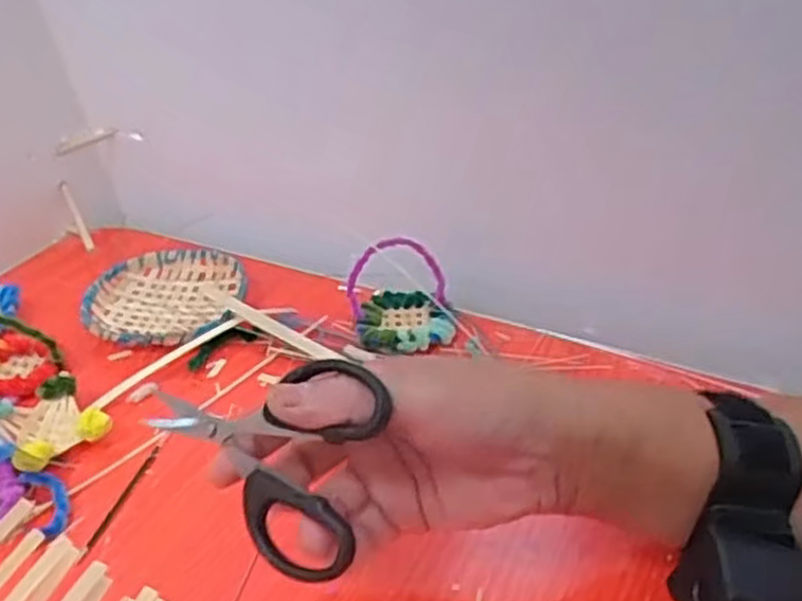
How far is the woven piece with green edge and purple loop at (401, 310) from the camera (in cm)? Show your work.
Edges: (401, 236), (401, 353)
True size parallel to the image plane: about 7.7 cm
Apparent size = 353 - 236 = 117 px
Focal length: about 810 px
Depth = focal length * true size / apparent size = 810 * 7.7 / 117 = 53.3 cm
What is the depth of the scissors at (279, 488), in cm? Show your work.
Edges: (146, 421), (389, 421)
True size parallel to the image plane: about 9.4 cm
Apparent size = 389 - 146 = 243 px
Depth = focal length * true size / apparent size = 810 * 9.4 / 243 = 31.3 cm
